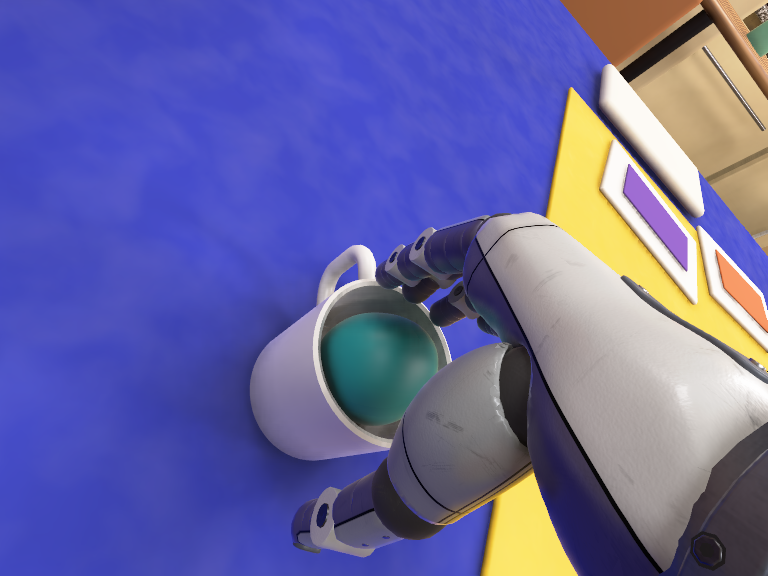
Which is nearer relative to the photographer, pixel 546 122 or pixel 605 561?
pixel 605 561

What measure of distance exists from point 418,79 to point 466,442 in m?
0.516

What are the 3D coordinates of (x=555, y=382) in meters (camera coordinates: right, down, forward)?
(0.031, 0.017, 0.084)

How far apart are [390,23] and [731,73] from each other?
307.9 cm

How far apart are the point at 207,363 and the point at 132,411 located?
47 millimetres

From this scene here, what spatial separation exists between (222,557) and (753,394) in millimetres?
257

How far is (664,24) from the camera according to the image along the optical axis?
4.189 ft

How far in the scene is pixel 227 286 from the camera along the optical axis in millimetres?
302

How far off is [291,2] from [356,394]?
412 mm

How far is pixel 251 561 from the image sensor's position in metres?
0.251

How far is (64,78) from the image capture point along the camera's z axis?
0.950 ft

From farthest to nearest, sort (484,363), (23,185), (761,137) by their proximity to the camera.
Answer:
1. (761,137)
2. (23,185)
3. (484,363)

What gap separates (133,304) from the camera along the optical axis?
0.264m

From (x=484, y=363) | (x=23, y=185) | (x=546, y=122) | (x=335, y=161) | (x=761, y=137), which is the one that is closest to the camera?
(x=484, y=363)

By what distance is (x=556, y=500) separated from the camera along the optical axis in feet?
0.262

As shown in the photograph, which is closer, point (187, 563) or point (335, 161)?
point (187, 563)

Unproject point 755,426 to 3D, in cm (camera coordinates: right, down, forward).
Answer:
(5.3, 2.0, 6.7)

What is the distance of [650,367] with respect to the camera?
2.91 inches

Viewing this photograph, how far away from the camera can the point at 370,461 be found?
316mm

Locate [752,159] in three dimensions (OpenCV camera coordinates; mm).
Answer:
(2427, -846, 3055)

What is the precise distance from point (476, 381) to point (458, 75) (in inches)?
22.92

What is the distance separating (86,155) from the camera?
0.280 metres

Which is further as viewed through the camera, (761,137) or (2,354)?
(761,137)
